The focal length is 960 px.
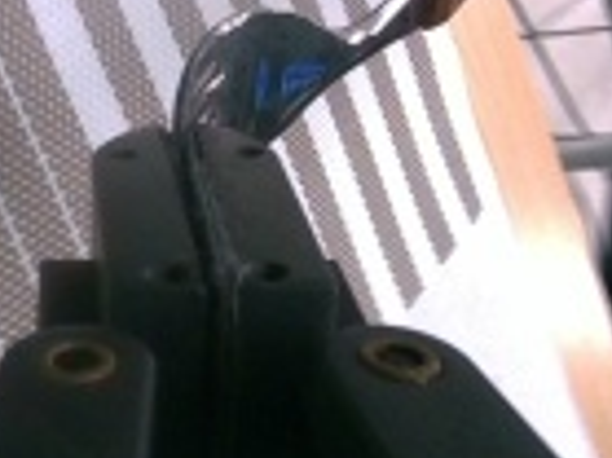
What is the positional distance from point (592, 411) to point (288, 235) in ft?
1.05

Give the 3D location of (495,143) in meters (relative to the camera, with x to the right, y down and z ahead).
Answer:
(0.061, -0.030, 0.343)

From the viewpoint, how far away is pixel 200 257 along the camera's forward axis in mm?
89

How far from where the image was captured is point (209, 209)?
0.10 metres

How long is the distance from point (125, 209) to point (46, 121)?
3.01 inches

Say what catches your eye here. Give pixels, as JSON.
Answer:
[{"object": "spoon", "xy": [306, 55]}]

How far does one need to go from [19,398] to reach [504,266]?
10.30 inches

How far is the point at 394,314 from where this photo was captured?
0.860 ft

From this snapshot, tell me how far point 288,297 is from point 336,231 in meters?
0.16

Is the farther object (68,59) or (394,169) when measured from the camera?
(394,169)

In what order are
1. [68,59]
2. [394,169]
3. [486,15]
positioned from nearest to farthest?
[68,59], [394,169], [486,15]

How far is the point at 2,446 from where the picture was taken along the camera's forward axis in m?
0.06

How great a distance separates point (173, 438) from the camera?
0.277 ft

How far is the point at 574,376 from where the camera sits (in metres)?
0.38

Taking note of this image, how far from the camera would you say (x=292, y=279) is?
0.280 feet

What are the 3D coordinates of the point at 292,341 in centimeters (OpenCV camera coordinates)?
(-0.2, 1.0, 8.5)

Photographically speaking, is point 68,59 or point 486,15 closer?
point 68,59

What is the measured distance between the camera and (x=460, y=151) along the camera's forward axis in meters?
0.30
